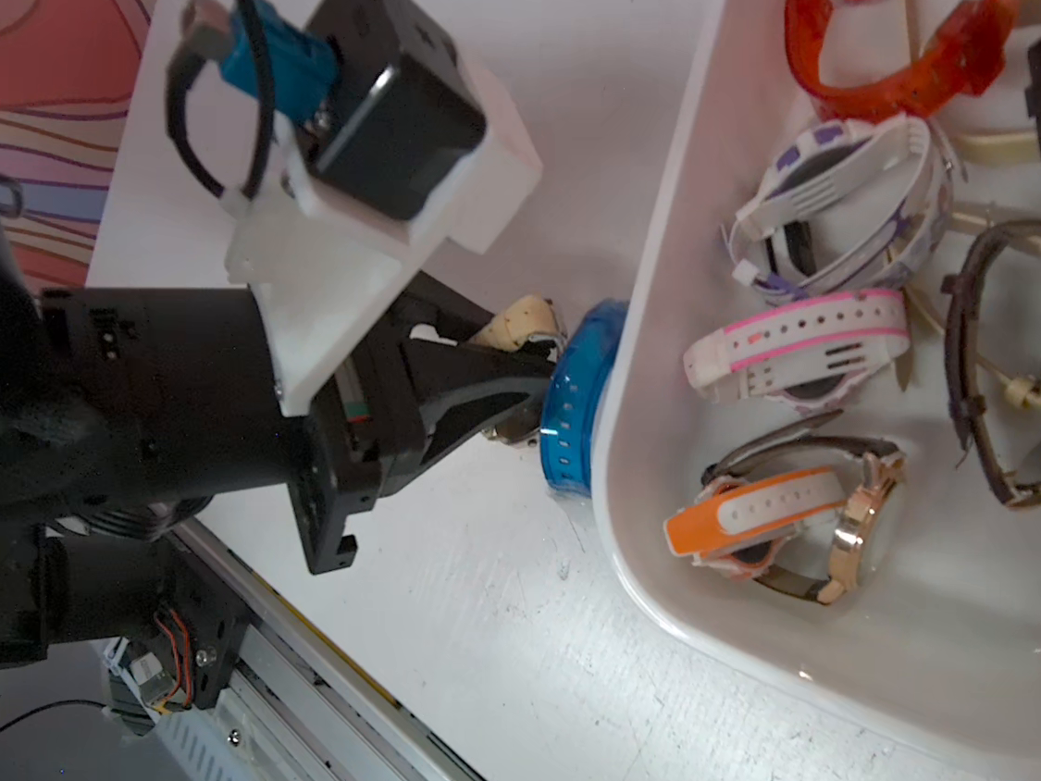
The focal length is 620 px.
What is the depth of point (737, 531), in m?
0.18
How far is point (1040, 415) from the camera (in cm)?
19.2
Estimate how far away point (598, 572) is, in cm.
27.4
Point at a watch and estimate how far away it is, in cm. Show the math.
Pixel: (799, 354)
Endpoints: (687, 379), (909, 335)
Size in the image = √((909 − 687)² + (379 − 335)²) = 226 px
True size ≈ 7.0 cm
Distance = focal length × true size ÷ size in the image = 620 × 7.0 ÷ 226 = 19.2 cm
